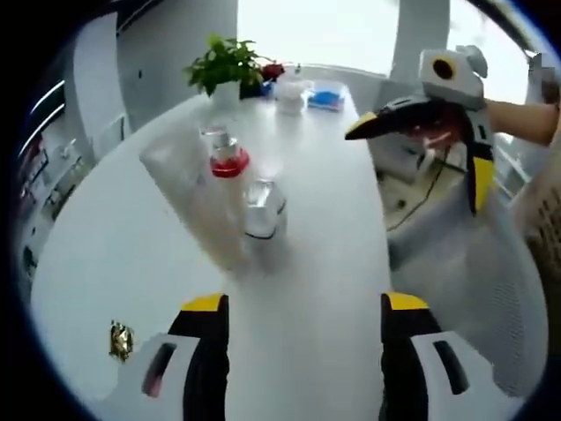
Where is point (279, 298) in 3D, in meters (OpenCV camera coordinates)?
(-0.003, 0.105, 0.206)

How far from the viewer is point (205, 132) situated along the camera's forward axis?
141 mm

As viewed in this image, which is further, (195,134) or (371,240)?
(371,240)

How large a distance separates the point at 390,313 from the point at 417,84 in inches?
91.95

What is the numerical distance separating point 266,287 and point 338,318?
3.73 inches

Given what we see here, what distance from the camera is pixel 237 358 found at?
155 millimetres

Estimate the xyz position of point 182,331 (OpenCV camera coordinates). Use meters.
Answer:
(-0.047, 0.054, 0.063)

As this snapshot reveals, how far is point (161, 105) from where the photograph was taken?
6.798ft

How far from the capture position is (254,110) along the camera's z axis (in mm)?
685

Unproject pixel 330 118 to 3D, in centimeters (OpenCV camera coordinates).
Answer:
(17.3, -33.4, 60.1)

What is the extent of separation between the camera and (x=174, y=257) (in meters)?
0.247

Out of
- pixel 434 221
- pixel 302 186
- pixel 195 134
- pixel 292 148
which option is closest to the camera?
pixel 195 134

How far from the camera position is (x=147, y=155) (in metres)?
0.084

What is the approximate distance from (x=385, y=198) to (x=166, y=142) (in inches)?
62.59

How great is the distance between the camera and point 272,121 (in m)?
0.586

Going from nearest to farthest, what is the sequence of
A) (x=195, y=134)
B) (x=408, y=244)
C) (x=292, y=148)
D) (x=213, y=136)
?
(x=195, y=134), (x=213, y=136), (x=408, y=244), (x=292, y=148)

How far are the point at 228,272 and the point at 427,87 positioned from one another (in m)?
0.341

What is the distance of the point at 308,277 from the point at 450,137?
276 mm

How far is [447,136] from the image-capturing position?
158 mm

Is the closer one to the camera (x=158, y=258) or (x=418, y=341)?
(x=418, y=341)

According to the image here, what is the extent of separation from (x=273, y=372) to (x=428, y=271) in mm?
224

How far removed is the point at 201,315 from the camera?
0.077 meters

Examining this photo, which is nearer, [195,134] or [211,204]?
[195,134]
